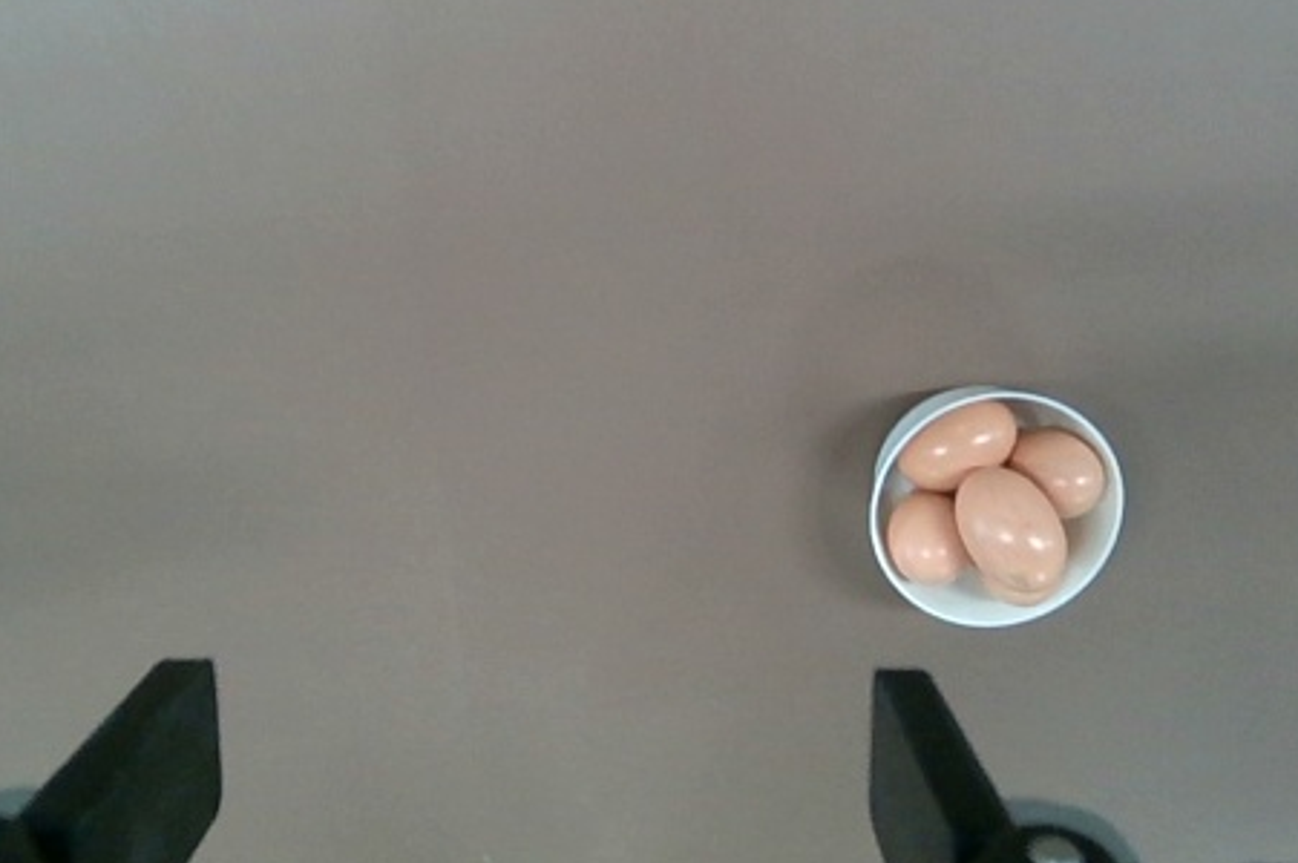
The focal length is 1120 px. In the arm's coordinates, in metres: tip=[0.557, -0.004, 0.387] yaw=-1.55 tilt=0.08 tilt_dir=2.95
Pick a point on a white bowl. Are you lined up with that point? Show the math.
White bowl: pixel (956, 599)
Going straight down, the gripper lands at: (610, 261)
Error right in the image ≈ 0.164 m
Error up in the image ≈ -0.160 m
Image right, in the arm's axes = (cos(yaw), sin(yaw)) = (cos(-1.55), sin(-1.55)) = (0.021, -1.000)
Image up, in the arm's axes = (-sin(yaw), cos(yaw)) = (1.000, 0.021)
Move = error right × image right + error up × image up = 0.164 × (0.021, -1.000) + (-0.160) × (1.000, 0.021) = (-0.157, -0.167) m
New position = tip + move = (0.557, -0.004) + (-0.157, -0.167) = (0.400, -0.171) m
Distance to move = √((-0.157)² + (-0.167)²) = 0.229 m
Lined up (within 0.02 m)? 0.229 ≥ 0.02, so no
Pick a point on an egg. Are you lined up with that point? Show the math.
Egg: pixel (962, 441)
Going straight down, the gripper lands at: (610, 261)
Error right in the image ≈ 0.162 m
Error up in the image ≈ -0.080 m
Image right, in the arm's axes = (cos(yaw), sin(yaw)) = (cos(-1.55), sin(-1.55)) = (0.021, -1.000)
Image up, in the arm's axes = (-sin(yaw), cos(yaw)) = (1.000, 0.021)
Move = error right × image right + error up × image up = 0.162 × (0.021, -1.000) + (-0.080) × (1.000, 0.021) = (-0.077, -0.164) m
New position = tip + move = (0.557, -0.004) + (-0.077, -0.164) = (0.480, -0.168) m
Distance to move = √((-0.077)² + (-0.164)²) = 0.181 m
Lined up (within 0.02 m)? 0.181 ≥ 0.02, so no
